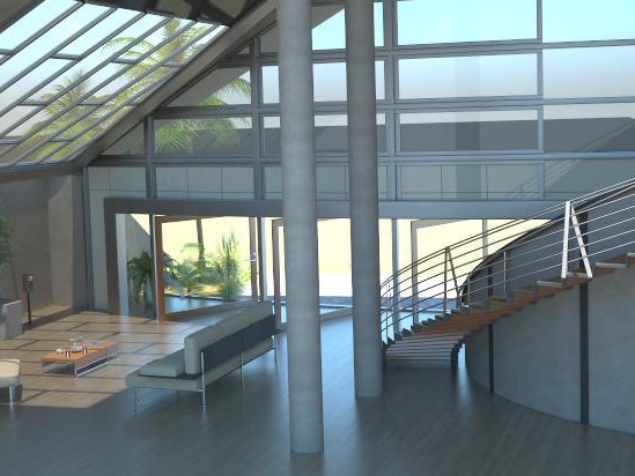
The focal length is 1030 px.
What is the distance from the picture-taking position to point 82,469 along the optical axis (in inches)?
440

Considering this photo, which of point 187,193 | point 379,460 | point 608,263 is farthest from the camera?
point 187,193

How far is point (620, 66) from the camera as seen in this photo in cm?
1607

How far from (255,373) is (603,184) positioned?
6308 millimetres

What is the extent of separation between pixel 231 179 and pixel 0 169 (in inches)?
158

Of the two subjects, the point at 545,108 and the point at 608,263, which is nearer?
the point at 608,263

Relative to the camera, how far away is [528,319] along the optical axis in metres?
12.8

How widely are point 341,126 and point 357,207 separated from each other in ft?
14.6

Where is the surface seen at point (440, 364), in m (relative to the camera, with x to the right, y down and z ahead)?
(1.82, 1.88, 15.29)

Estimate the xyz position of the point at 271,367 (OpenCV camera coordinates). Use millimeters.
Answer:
(-689, 1940, 15394)

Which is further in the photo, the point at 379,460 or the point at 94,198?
the point at 94,198

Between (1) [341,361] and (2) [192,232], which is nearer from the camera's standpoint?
(1) [341,361]

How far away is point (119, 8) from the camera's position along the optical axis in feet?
44.2

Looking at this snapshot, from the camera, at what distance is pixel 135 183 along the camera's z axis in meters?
19.7

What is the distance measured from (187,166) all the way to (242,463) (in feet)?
28.9

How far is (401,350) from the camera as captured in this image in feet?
49.1

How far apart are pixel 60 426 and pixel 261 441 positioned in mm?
2659

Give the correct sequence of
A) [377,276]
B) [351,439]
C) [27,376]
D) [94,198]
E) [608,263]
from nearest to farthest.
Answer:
1. [608,263]
2. [351,439]
3. [377,276]
4. [27,376]
5. [94,198]

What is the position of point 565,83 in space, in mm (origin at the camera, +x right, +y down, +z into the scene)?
(3962, -2470, 16297)

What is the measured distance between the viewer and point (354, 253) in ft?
44.3

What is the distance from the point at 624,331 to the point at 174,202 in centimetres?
962

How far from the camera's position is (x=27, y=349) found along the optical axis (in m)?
17.2

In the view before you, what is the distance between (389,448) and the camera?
1154 centimetres
